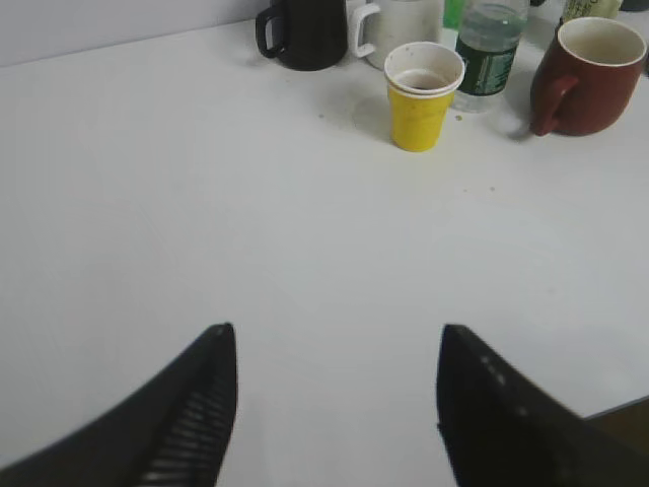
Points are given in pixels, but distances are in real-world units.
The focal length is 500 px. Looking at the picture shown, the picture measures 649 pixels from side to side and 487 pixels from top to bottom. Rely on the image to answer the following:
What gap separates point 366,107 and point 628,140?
0.262 meters

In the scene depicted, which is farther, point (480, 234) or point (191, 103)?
point (191, 103)

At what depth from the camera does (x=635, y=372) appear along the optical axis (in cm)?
35.8

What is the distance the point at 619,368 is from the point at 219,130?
41.5 centimetres

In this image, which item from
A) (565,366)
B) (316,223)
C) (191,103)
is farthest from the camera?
(191,103)

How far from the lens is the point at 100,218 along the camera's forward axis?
0.461m

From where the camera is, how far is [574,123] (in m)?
0.488

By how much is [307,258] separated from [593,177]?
10.99 inches

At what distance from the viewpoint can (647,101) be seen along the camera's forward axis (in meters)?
0.530

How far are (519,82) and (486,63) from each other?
9.9 centimetres

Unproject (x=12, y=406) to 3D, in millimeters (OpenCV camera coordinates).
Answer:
(-222, 128, 359)

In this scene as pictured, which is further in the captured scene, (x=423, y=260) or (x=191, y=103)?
(x=191, y=103)

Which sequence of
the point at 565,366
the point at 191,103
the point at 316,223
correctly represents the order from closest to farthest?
1. the point at 565,366
2. the point at 316,223
3. the point at 191,103

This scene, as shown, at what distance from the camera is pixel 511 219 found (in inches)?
17.46

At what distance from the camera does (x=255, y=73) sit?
58.3 centimetres

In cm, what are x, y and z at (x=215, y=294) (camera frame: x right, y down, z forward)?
(-8.9, 5.6, 40.8)

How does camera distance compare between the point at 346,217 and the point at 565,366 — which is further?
the point at 346,217

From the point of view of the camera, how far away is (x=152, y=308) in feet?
1.320

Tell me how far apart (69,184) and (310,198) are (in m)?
0.236

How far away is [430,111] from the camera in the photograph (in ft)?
1.480

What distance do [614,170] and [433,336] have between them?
25.1cm

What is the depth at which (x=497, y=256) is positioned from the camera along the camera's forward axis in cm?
42.1

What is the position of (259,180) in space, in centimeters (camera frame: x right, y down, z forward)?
(-6.3, -4.5, 48.3)
